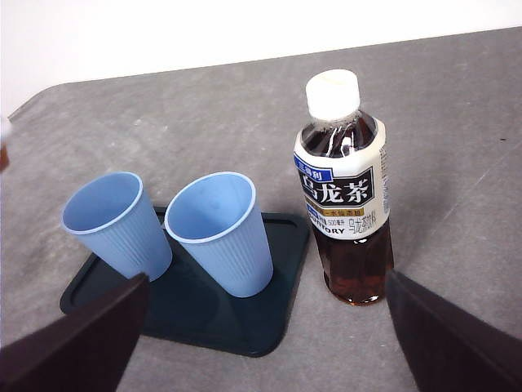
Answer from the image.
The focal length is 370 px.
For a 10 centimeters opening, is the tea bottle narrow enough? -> yes
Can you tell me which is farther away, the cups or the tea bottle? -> cups
